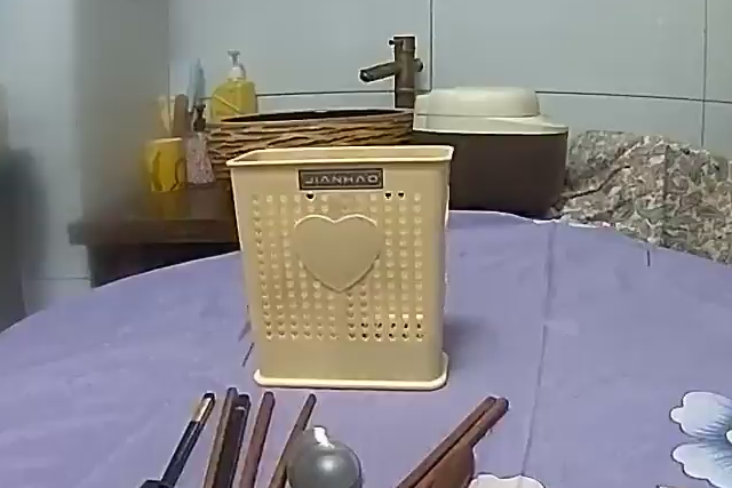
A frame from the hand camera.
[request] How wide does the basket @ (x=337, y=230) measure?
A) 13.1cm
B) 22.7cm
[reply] A)
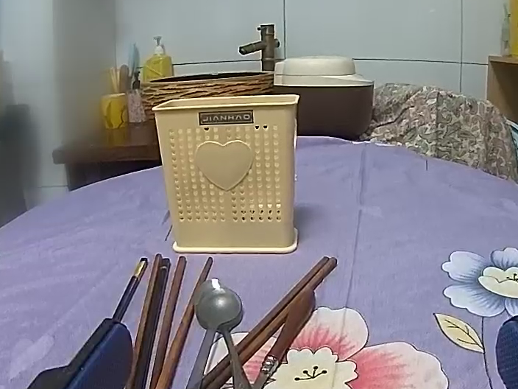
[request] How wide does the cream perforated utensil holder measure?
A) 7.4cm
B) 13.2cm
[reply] B)
